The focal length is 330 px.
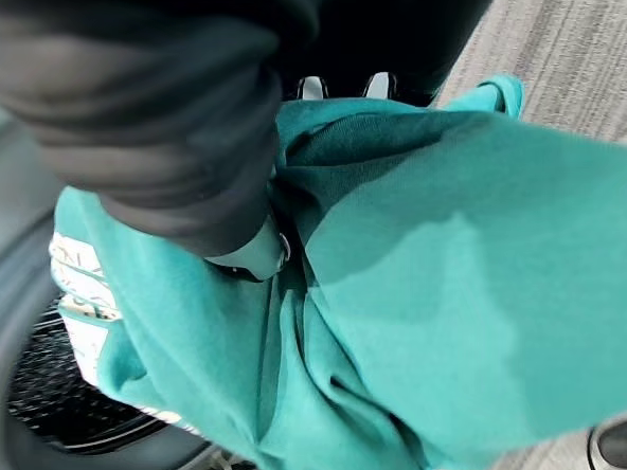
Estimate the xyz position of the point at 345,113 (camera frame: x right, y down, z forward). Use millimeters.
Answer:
(9, -33, 93)

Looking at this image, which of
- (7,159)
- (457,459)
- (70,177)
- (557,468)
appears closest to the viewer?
(70,177)

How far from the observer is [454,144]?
0.078 metres

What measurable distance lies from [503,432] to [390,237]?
0.049 metres

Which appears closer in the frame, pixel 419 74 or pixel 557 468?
pixel 419 74

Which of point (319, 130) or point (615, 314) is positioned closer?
point (615, 314)

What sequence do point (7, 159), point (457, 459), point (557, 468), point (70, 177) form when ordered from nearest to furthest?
point (70, 177) → point (457, 459) → point (7, 159) → point (557, 468)

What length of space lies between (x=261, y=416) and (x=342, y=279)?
43 millimetres

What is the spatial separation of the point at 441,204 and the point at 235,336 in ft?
0.199

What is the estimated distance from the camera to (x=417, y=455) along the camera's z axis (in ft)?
0.271

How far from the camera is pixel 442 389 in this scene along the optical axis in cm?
7.7

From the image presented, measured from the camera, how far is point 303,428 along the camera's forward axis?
0.085 meters

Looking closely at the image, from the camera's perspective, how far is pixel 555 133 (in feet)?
0.236

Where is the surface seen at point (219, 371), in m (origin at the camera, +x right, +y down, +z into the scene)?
(-0.024, 0.035, 0.083)

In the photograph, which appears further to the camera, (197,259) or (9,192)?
(9,192)

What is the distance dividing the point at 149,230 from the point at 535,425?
8.9 centimetres

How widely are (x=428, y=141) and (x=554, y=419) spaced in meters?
0.066

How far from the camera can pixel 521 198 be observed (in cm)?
7.3

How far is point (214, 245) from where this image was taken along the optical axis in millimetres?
75

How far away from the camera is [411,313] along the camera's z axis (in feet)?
0.258

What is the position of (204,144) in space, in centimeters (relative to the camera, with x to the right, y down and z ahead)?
(-1.8, -1.5, 5.7)

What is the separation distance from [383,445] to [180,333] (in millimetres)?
59

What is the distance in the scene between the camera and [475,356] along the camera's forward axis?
0.240 ft
